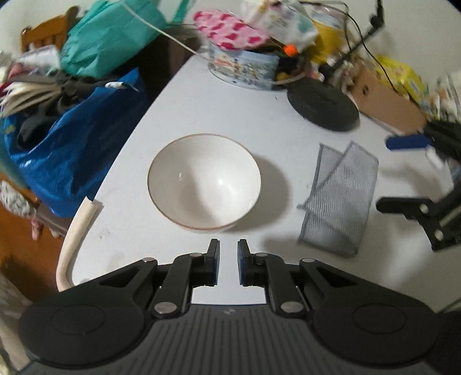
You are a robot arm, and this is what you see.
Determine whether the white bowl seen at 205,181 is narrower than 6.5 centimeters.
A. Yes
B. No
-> B
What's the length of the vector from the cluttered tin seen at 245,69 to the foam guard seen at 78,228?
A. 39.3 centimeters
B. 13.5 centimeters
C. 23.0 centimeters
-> A
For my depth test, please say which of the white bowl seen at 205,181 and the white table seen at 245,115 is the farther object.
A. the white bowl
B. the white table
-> B
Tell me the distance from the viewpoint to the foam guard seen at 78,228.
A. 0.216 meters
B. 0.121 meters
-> A
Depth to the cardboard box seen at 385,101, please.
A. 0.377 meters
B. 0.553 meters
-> A
